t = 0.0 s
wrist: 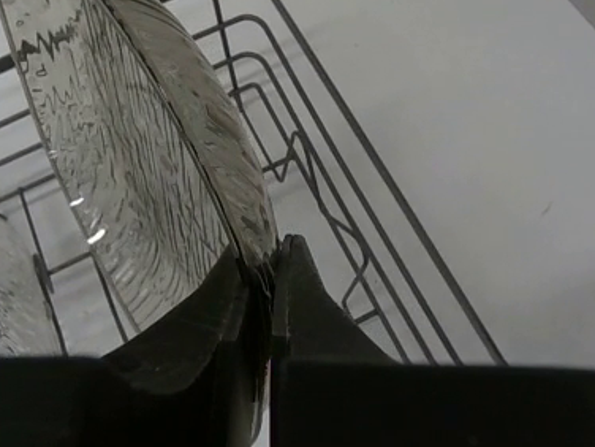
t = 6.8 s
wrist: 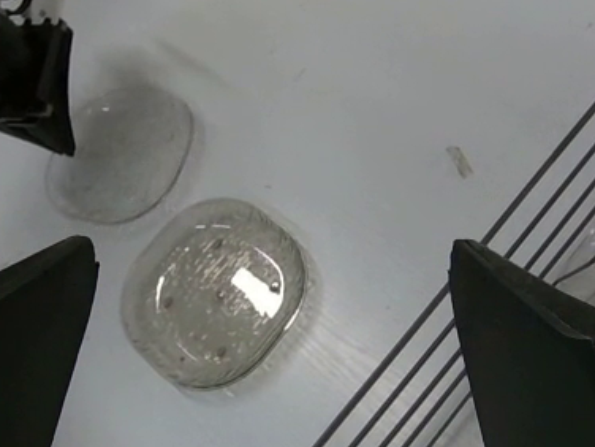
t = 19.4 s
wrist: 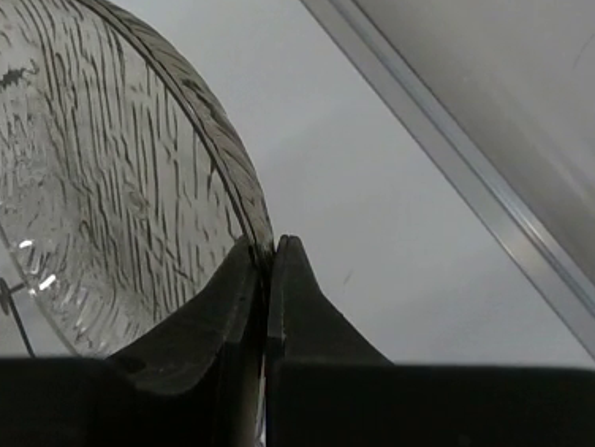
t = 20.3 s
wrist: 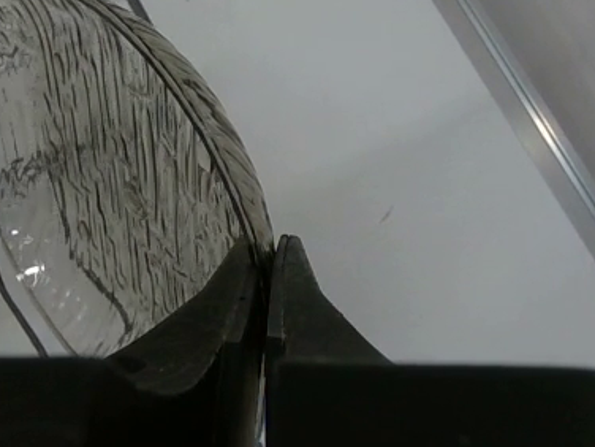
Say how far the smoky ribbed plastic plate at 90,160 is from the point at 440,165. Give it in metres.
~0.247 meters
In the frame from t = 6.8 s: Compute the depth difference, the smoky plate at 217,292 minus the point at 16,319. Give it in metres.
~0.392 meters
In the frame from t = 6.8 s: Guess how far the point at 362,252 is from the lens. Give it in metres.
~0.480 meters
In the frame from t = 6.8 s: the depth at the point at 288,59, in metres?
~0.584 meters
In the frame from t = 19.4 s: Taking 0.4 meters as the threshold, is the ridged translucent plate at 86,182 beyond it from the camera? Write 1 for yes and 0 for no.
0
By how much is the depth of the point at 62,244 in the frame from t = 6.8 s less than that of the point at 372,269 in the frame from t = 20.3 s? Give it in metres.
0.218 meters
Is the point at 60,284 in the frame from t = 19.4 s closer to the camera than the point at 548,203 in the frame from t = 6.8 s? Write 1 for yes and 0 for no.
1
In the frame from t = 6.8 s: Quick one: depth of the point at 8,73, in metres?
~0.486 meters
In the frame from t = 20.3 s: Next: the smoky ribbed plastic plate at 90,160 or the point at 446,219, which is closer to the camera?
the smoky ribbed plastic plate at 90,160
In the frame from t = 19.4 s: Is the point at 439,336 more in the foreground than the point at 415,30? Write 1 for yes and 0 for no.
1
